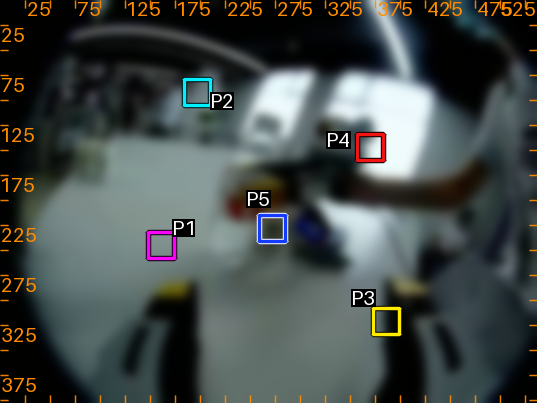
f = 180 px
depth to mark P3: 0.07 meters
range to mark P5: 0.26 meters
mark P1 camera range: 0.19 meters
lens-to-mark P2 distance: 4.00 meters
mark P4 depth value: 2.37 meters
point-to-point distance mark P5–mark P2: 5.66 meters
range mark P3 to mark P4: 2.78 meters
